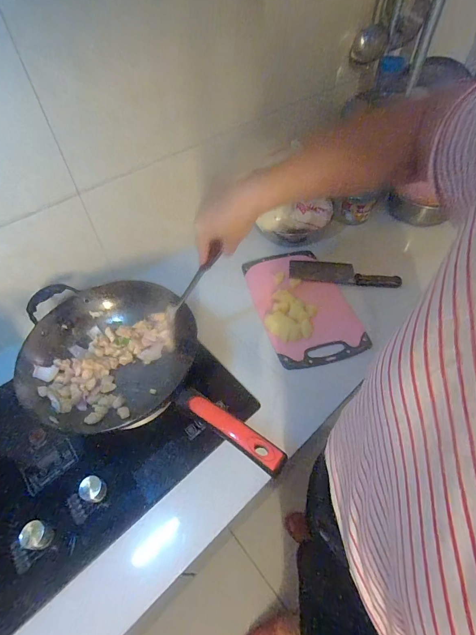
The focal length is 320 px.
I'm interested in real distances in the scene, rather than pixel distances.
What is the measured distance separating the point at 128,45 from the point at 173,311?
0.55 m

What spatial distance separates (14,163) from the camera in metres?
0.56

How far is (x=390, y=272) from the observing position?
977mm

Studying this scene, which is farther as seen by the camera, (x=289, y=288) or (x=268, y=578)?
(x=268, y=578)

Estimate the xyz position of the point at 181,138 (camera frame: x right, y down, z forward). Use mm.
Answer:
(-139, -445, 766)

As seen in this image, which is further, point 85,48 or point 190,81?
point 190,81

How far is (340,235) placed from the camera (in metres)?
1.00

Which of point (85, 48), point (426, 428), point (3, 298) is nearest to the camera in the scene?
point (426, 428)

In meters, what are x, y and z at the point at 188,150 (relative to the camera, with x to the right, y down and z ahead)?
(-0.122, -0.418, 0.773)

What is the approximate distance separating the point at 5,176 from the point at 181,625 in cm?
130.8

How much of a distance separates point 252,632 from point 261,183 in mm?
1264

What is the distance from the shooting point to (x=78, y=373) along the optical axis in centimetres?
61.0

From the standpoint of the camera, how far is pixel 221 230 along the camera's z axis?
40.8cm

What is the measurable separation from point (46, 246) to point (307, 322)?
60.2 cm

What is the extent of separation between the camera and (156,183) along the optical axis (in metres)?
0.76

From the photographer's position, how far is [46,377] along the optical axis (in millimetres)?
591

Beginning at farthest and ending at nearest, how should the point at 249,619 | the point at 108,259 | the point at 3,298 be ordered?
the point at 249,619 → the point at 108,259 → the point at 3,298

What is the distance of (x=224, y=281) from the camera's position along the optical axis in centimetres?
84.1

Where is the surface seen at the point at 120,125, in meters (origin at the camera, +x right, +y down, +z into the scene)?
(-0.261, -0.426, 0.679)

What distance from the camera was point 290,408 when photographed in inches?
25.63

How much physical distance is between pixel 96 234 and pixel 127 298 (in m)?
0.18

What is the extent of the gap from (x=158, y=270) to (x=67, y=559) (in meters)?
0.62

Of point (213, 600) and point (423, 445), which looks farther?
point (213, 600)
